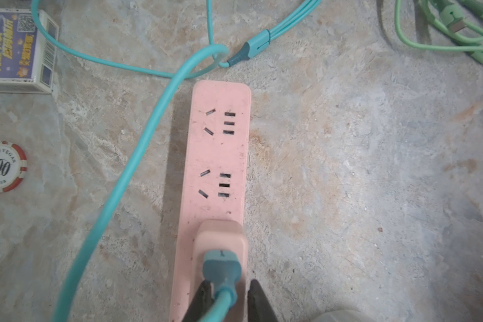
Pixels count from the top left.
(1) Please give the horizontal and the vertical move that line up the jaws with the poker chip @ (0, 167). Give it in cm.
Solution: 17.8 centimetres to the left / 1.0 centimetres up
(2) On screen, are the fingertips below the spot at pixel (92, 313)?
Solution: no
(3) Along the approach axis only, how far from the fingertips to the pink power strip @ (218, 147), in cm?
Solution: roughly 7.2 centimetres
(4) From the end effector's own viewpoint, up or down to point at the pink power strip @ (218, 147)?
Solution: up
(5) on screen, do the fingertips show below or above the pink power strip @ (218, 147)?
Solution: below
